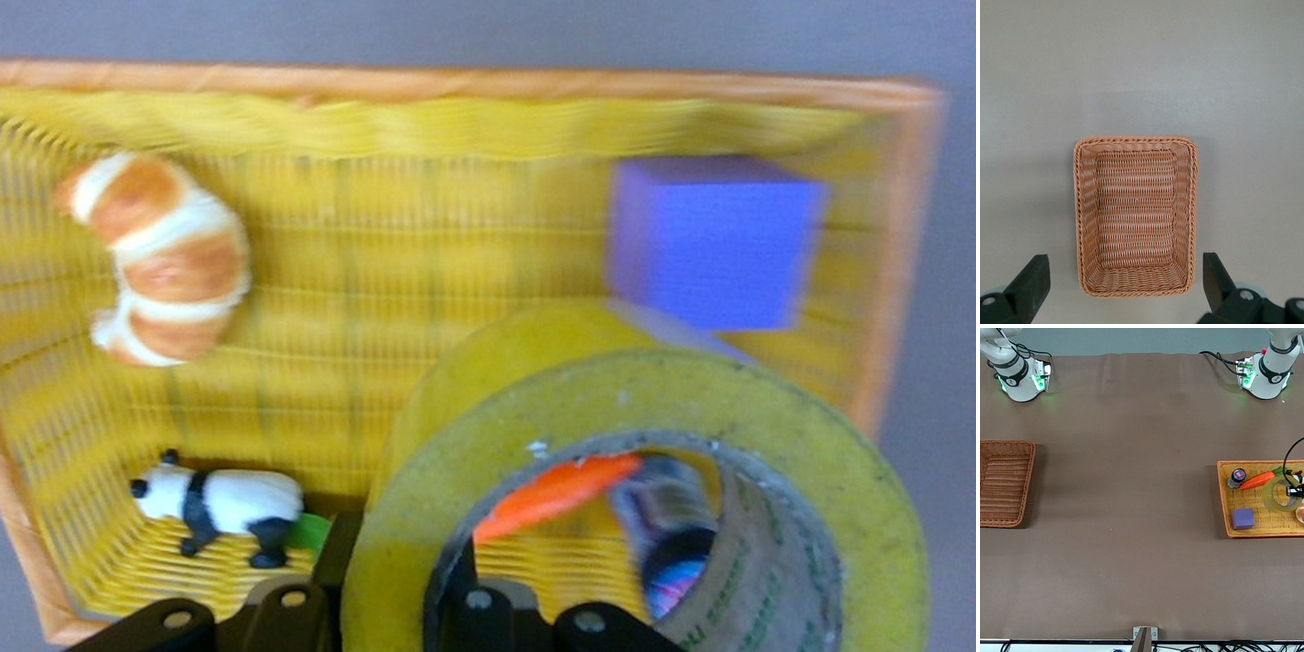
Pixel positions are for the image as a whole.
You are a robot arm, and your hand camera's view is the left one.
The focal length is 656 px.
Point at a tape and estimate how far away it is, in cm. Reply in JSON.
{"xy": [639, 526], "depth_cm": 31.7}
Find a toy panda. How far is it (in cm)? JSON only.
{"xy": [219, 504], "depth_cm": 34.1}
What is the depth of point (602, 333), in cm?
12.1
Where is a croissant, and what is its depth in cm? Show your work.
Pixel: (169, 258)
Endpoints: (134, 153), (189, 360)
Apparent size = √((189 − 134)² + (360 − 153)²) = 214 px
Actual size ≈ 9.4 cm
Depth = focal length × actual size / apparent size = 656 × 9.4 / 214 = 28.8 cm
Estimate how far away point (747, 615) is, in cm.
15.0
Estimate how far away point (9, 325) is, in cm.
29.8
